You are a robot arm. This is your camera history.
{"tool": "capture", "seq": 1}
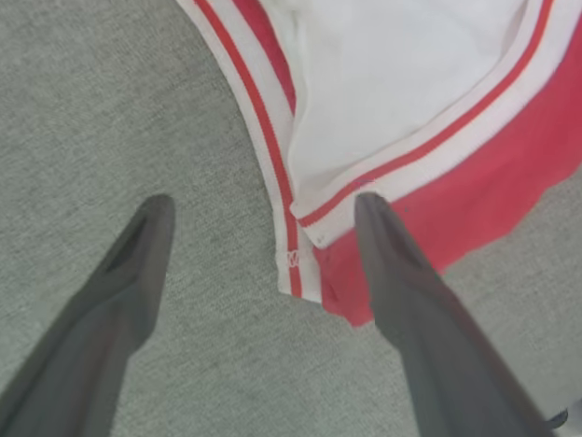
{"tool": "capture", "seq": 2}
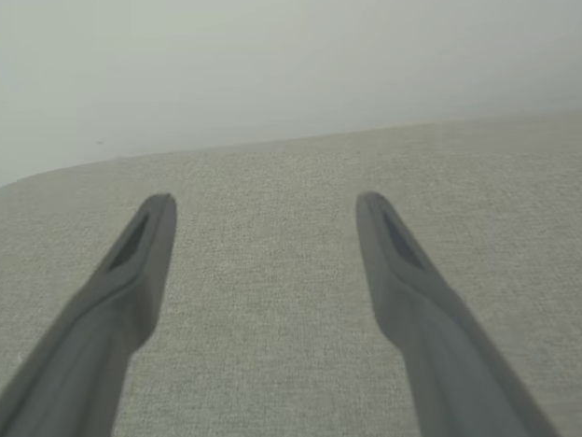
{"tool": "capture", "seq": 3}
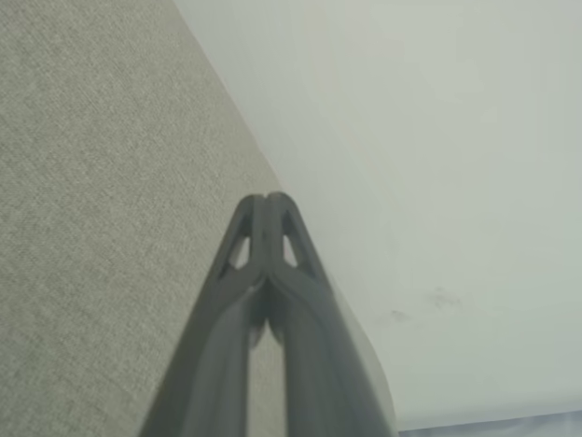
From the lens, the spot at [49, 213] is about 19.2 centimetres away.
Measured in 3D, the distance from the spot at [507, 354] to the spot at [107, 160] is 103.2 centimetres.
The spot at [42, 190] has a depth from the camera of 19.0 centimetres.
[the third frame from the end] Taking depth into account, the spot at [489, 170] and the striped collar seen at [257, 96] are 8.7 centimetres apart.
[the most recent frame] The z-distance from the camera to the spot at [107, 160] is 23.0 centimetres.
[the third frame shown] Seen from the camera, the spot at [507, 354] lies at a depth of 102.5 centimetres.
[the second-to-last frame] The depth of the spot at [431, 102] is 60.0 centimetres.
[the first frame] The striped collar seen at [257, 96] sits 15.3 centimetres from the camera.
